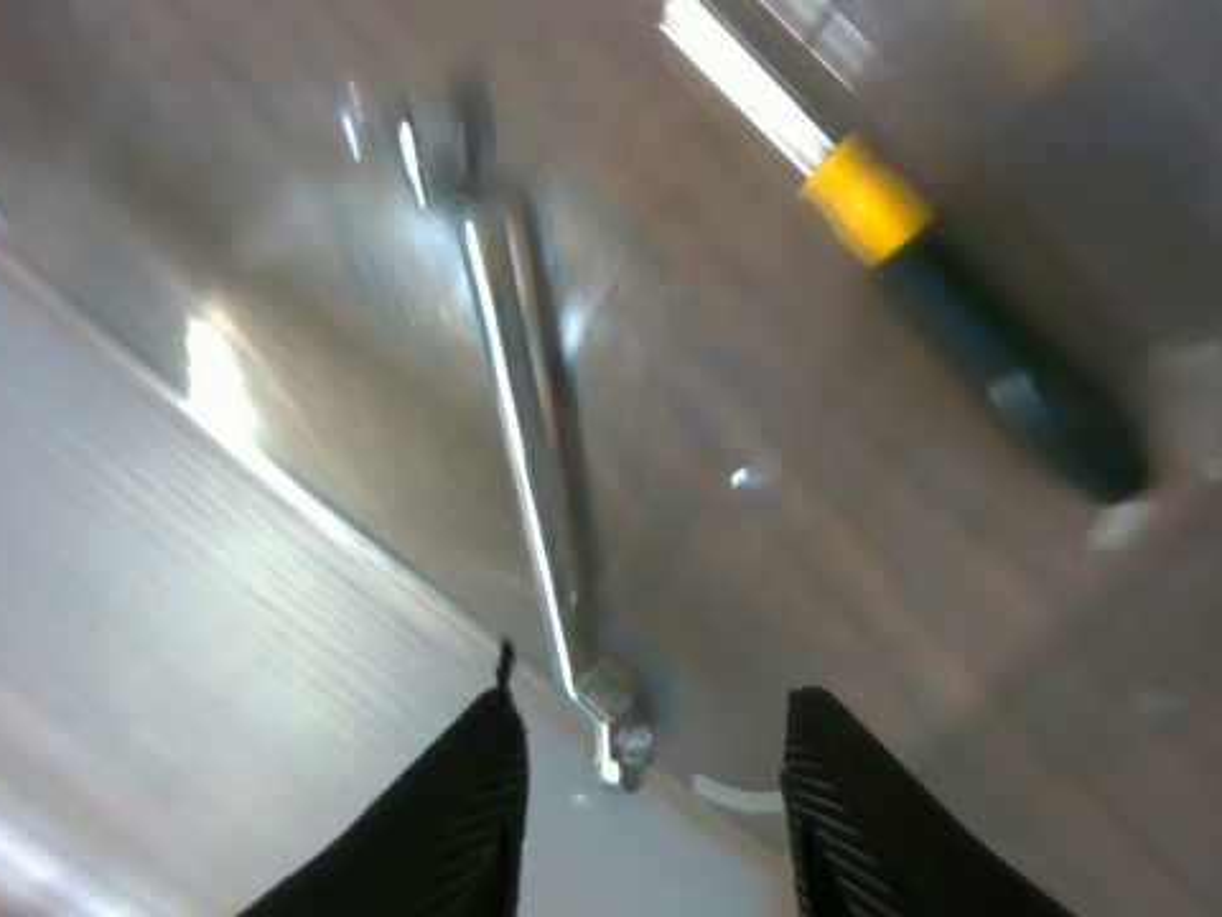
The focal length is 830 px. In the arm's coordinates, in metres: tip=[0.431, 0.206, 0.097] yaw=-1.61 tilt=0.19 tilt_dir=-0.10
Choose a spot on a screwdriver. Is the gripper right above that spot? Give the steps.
Screwdriver: at (1057, 408)
Where the gripper would land: (648, 492)
Error right in the image ≈ 0.092 m
Error up in the image ≈ 0.023 m
Image right, in the arm's axes = (cos(yaw), sin(yaw)) = (cos(-1.61), sin(-1.61)) = (-0.039, -0.999)
Image up, in the arm's axes = (-sin(yaw), cos(yaw)) = (0.999, -0.039)
Move = error right × image right + error up × image up = 0.092 × (-0.039, -0.999) + 0.023 × (0.999, -0.039) = (0.019, -0.093) m
New position = tip + move = (0.431, 0.206) + (0.019, -0.093) = (0.450, 0.113) m
Distance to move = √(0.019² + (-0.093)²) = 0.095 m
Lined up (within 0.02 m)? 0.095 ≥ 0.02, so no
